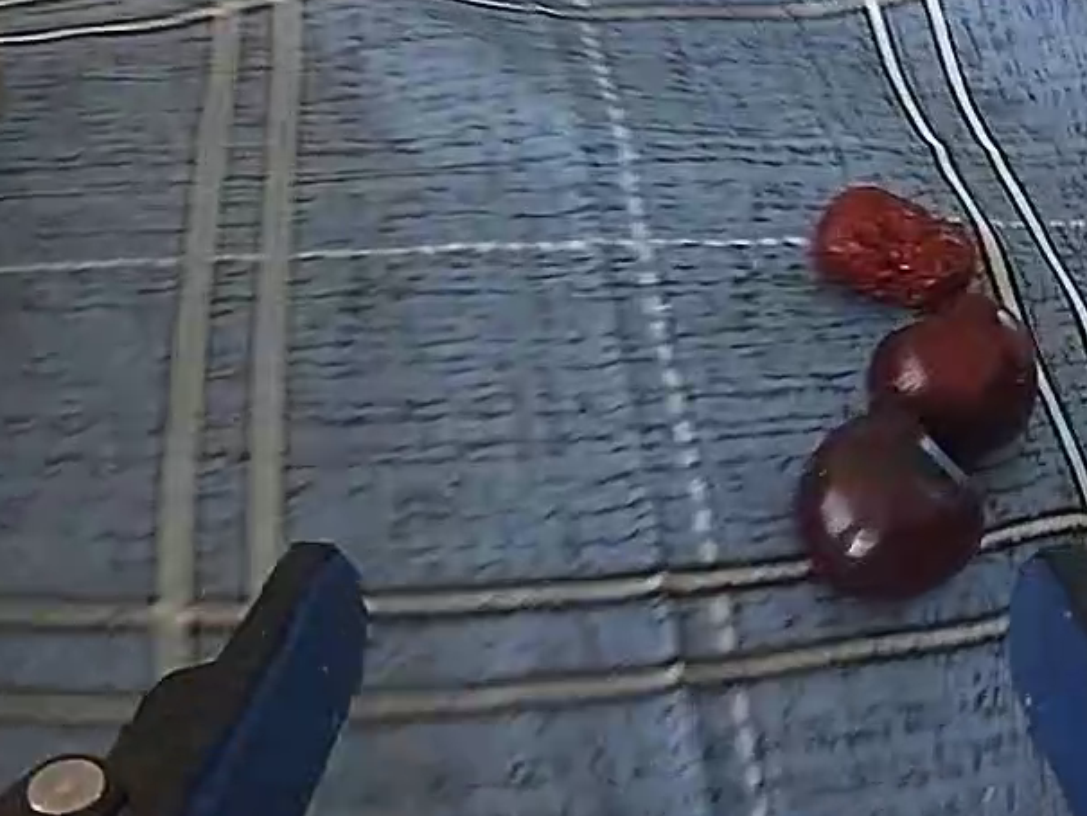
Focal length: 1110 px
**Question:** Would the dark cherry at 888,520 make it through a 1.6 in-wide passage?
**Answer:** Yes.

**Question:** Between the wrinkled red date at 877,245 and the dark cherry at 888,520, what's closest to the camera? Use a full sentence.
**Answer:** Looking at the wrinkled red date at 877,245 and the dark cherry at 888,520, what sits nearer the lens is the dark cherry.

